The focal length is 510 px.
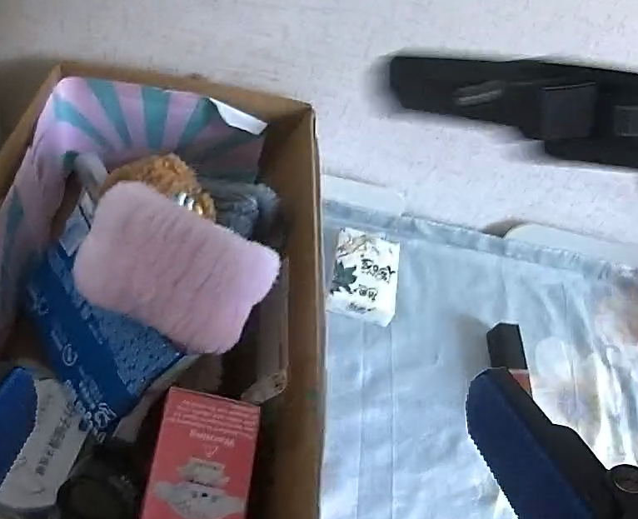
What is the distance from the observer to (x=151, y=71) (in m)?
0.302

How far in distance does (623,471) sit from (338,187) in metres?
0.340

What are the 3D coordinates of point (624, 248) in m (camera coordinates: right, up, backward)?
(0.326, 0.010, -0.475)

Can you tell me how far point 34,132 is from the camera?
26.1cm

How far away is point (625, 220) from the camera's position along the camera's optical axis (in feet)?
1.454

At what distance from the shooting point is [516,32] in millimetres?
297

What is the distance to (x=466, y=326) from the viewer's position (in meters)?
0.409

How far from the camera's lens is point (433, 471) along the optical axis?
337 millimetres

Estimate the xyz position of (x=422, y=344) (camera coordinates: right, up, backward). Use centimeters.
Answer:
(8.1, -6.5, -38.8)

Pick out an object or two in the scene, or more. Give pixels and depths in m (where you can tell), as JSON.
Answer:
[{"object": "building-block carton", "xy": [190, 517]}, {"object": "watch", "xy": [94, 496], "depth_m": 0.210}, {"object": "cardboard box", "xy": [302, 296]}, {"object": "patterned cloth", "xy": [419, 463], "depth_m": 0.337}, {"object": "small packet", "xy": [362, 280], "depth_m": 0.390}]

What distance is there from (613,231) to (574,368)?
144 millimetres

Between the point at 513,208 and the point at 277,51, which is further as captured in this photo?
the point at 513,208

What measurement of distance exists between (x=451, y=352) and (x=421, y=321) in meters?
0.035

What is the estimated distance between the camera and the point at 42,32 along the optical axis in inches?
10.47

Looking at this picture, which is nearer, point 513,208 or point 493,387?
point 493,387

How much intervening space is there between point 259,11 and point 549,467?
0.923 feet

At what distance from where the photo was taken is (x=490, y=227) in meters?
0.446

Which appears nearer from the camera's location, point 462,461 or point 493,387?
point 493,387
